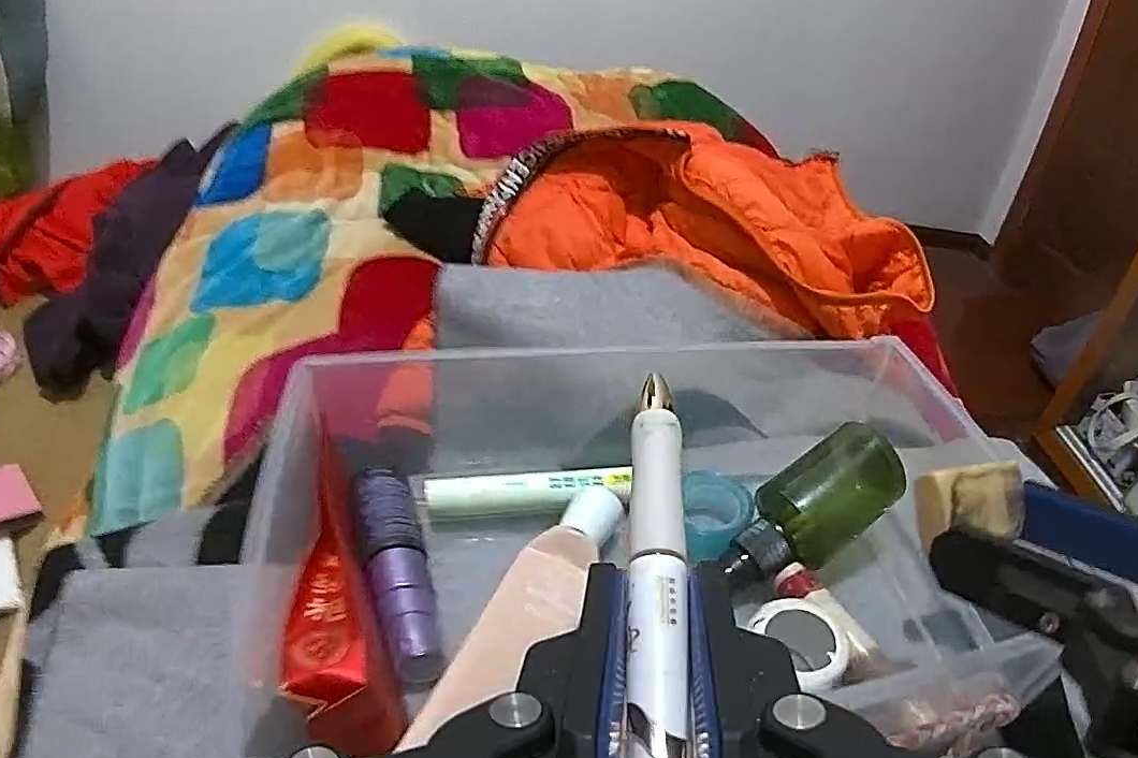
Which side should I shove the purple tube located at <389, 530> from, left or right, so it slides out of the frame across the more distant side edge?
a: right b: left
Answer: b
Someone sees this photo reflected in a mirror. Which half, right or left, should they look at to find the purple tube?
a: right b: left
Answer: a
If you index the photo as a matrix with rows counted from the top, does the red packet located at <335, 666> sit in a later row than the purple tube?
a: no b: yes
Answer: b
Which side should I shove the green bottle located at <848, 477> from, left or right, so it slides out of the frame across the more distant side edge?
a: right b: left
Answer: a
